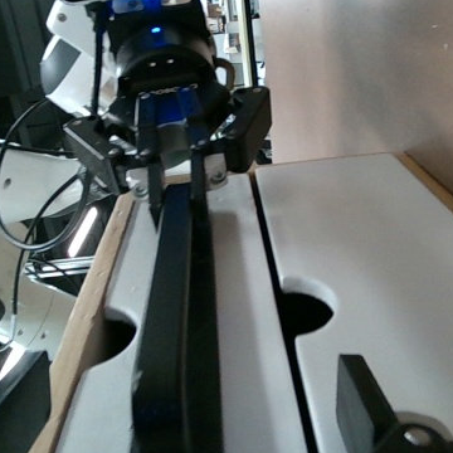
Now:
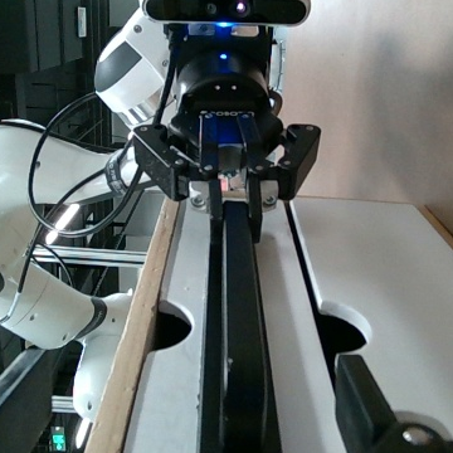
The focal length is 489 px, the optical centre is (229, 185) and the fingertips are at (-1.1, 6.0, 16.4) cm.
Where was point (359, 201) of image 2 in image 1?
[332, 160]
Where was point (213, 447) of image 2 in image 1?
out of view
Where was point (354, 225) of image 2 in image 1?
[325, 187]
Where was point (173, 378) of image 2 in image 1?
[108, 397]
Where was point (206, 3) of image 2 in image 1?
out of view
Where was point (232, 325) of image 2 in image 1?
[151, 327]
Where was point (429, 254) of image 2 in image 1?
[408, 204]
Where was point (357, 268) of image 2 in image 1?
[326, 234]
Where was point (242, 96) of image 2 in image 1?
[182, 69]
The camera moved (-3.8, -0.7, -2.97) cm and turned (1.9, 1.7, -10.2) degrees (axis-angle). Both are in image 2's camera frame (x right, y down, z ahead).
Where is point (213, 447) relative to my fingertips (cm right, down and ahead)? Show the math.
Match in image 1: out of view, so can't triangulate
Depth by eye ≈ 15.9 cm
Right of the camera = (x - centre x) · depth / focal length = (213 - 229) · 15.9 / 489 = -0.5 cm
Down from the camera = (y - centre y) · depth / focal length = (447 - 185) · 15.9 / 489 = 8.5 cm
From the fingertips = (right, down, depth) - fingertips = (-0.5, 8.5, 15.9) - (-1.1, 6.0, 16.4) = (0.6, 2.5, -0.5) cm
If I closed now, would that point be between the fingertips? no
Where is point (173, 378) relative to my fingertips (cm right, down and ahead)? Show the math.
Match in image 1: (108, 397)
Lens distortion: small
With the camera's turn undone = (108, 397) rotated by (-1.9, -1.7, 10.2) degrees = (53, 392)
Disparity in x = 53 - 173 = -120 px
Pixels from centre = 53 - 229 = -176 px
Depth = (focal length · move right - pixels from centre · move ahead) / disparity = (489 · (-3.8) - (-176) · (-2.97)) / (-120) = (-1858.2 - 522.72) / (-120) = -2380.92 / (-120) = 19.8 cm
Right of the camera = (x - centre x) · depth / focal length = (173 - 229) · 19.8 / 489 = -2.3 cm
Down from the camera = (y - centre y) · depth / focal length = (378 - 185) · 19.8 / 489 = 7.8 cm
From the fingertips = (right, down, depth) - fingertips = (-2.3, 7.8, 19.8) - (-1.1, 6.0, 16.4) = (-1.2, 1.8, 3.4) cm
If I closed now, would that point be between the fingertips? no
